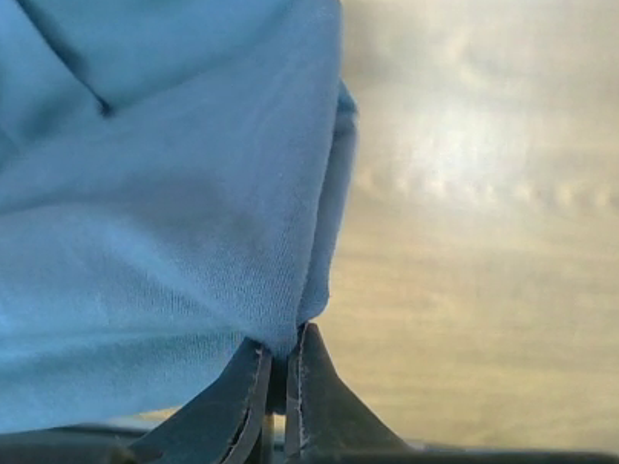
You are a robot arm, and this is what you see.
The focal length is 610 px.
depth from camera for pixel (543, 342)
Approx. 0.375 metres

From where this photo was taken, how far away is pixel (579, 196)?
Approx. 0.333 metres

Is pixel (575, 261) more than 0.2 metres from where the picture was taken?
Yes

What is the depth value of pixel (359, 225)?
Approx. 0.339 metres

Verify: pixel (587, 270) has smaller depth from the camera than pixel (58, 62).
No

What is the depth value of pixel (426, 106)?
Approx. 0.311 metres

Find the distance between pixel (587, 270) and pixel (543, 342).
Approx. 0.054 metres

